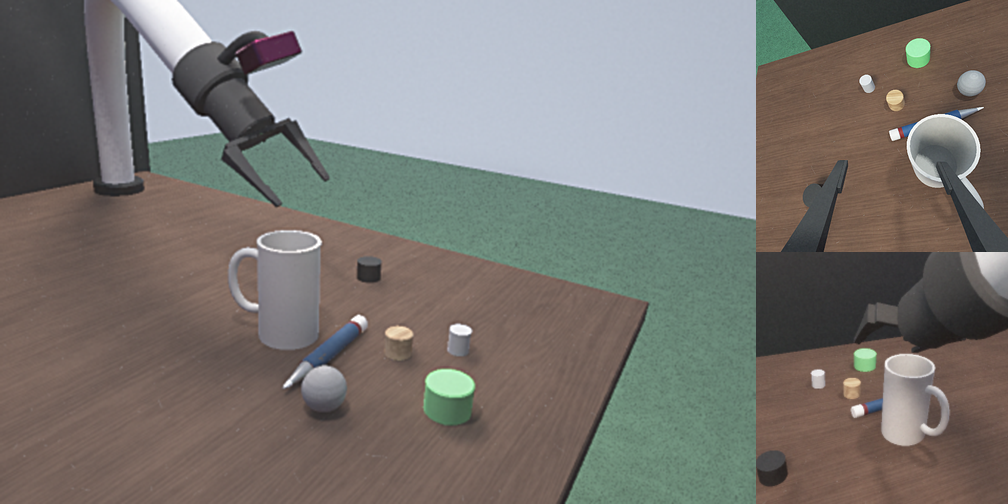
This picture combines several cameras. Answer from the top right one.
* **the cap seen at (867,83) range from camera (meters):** 0.314
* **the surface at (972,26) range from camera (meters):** 0.341
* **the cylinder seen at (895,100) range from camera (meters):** 0.289
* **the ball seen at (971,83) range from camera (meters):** 0.259
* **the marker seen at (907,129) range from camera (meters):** 0.275
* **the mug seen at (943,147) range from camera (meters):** 0.266
